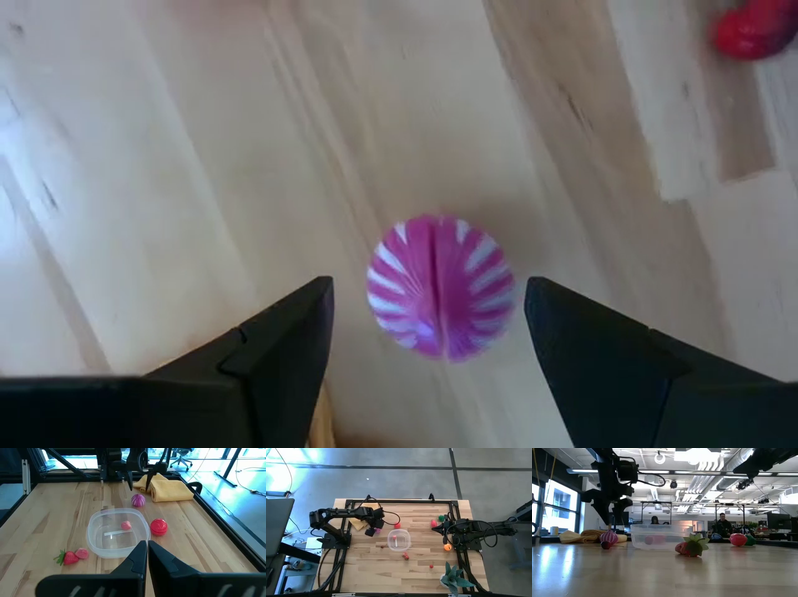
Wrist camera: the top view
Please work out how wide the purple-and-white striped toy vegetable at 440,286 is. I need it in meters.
0.05
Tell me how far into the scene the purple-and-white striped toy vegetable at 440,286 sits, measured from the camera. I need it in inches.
5
